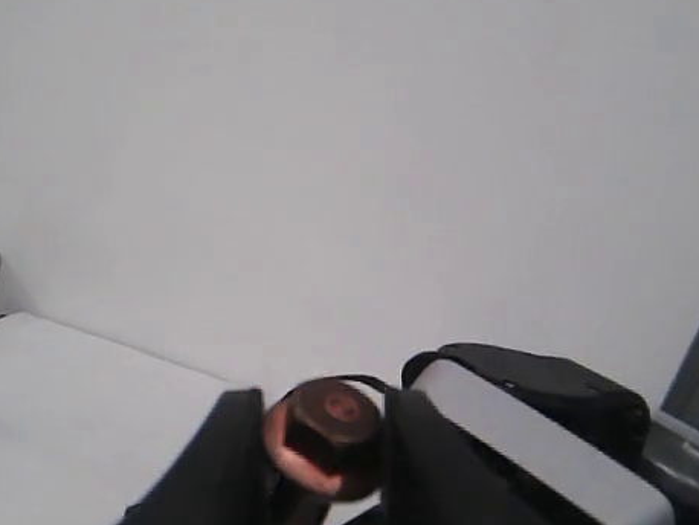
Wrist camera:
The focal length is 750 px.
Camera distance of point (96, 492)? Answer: Somewhere near 53.1 centimeters.
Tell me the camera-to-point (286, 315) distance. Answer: 81.3 centimeters, roughly.
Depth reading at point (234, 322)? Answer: About 82.4 centimeters.
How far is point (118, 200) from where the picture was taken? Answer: The camera is 83.6 centimeters from point (118, 200).
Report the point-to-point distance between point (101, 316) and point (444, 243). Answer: They're about 39.8 centimeters apart.
